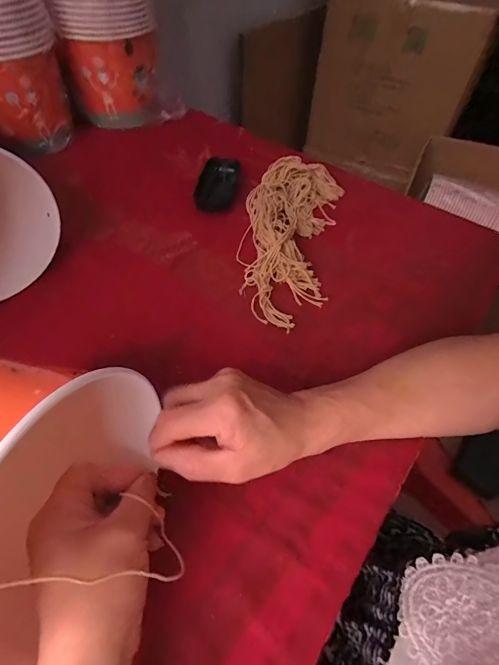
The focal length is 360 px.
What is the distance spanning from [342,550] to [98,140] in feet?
2.350

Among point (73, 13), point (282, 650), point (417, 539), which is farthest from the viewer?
point (73, 13)

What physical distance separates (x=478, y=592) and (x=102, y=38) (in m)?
0.778

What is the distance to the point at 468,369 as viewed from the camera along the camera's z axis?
293 mm

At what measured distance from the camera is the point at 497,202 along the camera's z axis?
0.895 metres

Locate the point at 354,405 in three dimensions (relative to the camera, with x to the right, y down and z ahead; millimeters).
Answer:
(83, 58, 281)

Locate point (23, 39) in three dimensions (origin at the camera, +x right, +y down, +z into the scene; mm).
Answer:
(-313, -405, 492)

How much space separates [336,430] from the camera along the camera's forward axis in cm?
27.6

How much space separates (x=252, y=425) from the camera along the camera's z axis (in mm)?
242

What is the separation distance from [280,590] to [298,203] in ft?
1.475

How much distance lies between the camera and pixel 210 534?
0.271 metres

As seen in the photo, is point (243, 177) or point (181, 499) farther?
point (243, 177)

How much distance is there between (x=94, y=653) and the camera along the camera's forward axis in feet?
0.556

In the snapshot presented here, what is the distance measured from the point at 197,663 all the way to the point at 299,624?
70 mm

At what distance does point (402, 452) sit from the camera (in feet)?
1.016

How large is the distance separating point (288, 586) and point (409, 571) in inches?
3.37

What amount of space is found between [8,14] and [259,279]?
50.2 cm

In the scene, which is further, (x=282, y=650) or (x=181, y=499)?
(x=181, y=499)

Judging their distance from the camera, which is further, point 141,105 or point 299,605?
point 141,105

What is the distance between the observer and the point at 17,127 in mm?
538

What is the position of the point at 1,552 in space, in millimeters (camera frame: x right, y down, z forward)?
(-137, 122, 197)

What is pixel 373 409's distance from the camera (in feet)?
0.924

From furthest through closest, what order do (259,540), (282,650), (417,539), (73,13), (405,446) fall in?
(73,13) > (417,539) > (405,446) > (259,540) > (282,650)
